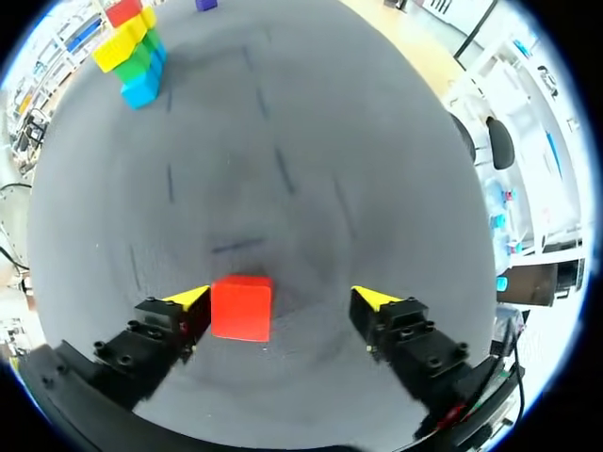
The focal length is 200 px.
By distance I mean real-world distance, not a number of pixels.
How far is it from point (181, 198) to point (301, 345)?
5.16 inches

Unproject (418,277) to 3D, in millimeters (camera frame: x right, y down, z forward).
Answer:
(101, 45, 124)

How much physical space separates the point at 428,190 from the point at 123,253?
25.4 centimetres

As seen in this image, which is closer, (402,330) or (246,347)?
(402,330)

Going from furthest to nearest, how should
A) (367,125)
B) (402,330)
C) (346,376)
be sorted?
(367,125)
(346,376)
(402,330)

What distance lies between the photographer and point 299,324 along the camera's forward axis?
0.12m

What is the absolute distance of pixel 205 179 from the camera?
0.13 meters

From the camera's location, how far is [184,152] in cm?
13.2

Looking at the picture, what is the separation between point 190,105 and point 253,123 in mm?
66

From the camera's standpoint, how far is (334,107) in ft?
0.47

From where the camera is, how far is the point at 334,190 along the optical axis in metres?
0.13

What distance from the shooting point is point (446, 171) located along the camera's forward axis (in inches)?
5.51

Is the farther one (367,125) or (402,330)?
(367,125)

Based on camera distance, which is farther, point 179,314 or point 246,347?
point 246,347

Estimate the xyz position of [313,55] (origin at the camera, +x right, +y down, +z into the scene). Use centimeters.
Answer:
(2.7, -17.3, 15.6)

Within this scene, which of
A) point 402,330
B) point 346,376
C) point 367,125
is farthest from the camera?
point 367,125

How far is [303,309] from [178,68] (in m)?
0.27

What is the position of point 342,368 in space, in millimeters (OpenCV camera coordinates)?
(40, 110, 112)

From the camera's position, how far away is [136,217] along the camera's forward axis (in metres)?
0.12

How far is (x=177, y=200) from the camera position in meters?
0.13

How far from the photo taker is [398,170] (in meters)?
0.14

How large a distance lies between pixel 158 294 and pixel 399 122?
0.796 ft

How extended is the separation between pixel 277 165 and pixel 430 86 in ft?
0.76
